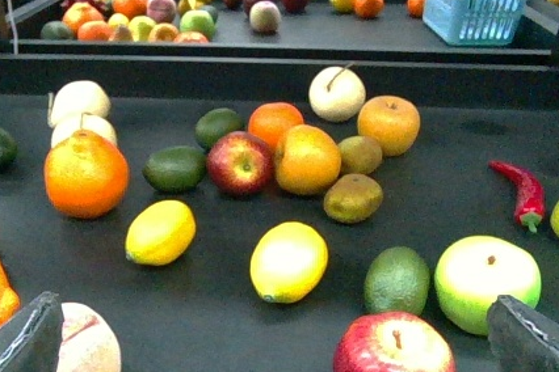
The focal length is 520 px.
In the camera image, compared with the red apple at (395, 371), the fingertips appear higher.
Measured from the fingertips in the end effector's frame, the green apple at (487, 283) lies 20.6 cm to the right, 21.0 cm down and 26.3 cm forward.
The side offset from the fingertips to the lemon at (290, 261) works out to 4.8 cm to the right.
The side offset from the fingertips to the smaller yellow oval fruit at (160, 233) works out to 7.8 cm to the left.
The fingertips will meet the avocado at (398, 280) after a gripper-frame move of 14.0 cm to the right, 22.4 cm down and 28.4 cm forward.
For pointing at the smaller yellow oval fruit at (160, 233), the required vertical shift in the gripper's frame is down.
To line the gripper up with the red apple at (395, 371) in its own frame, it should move 10.1 cm to the right and 20.2 cm down.
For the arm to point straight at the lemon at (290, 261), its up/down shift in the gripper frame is 22.6 cm down.
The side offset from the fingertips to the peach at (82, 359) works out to 11.0 cm to the left.
